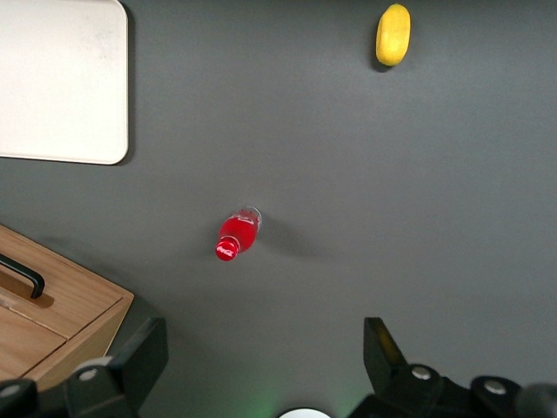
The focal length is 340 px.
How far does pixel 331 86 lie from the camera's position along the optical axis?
550 mm

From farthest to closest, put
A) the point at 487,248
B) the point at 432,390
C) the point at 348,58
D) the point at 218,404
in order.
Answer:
the point at 218,404, the point at 487,248, the point at 348,58, the point at 432,390

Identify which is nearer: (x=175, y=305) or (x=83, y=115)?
(x=83, y=115)

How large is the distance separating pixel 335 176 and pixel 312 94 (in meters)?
0.141

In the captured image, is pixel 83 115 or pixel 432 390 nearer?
pixel 432 390

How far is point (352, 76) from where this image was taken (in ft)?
1.789

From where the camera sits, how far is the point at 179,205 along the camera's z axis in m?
0.597

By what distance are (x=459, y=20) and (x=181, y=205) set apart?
54.7 centimetres

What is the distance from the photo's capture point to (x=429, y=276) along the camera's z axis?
0.609 m

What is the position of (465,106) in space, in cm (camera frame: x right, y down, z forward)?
(29.9, -16.9, 54.5)

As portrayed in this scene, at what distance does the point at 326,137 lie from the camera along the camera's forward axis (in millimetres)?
565

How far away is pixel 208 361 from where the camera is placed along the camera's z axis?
65.0cm

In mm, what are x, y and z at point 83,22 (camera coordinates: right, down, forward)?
(-326, -307, 543)

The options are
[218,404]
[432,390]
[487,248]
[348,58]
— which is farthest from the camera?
[218,404]

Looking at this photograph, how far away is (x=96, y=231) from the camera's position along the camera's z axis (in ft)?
2.006

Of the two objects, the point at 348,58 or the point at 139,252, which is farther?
the point at 139,252

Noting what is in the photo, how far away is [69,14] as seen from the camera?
1.776 feet

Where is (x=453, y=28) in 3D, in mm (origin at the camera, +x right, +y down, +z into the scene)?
(270, -286, 523)

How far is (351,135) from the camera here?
563mm

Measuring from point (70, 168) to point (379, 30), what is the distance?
1.849 feet

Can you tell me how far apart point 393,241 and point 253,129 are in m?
0.315

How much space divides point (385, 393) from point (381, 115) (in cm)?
52.7
